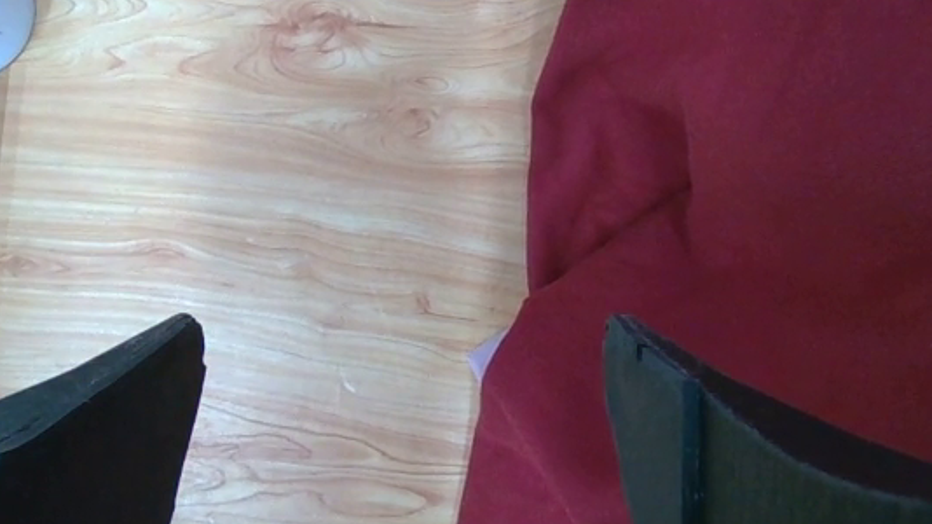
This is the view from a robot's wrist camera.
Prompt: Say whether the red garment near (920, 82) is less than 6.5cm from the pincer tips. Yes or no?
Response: no

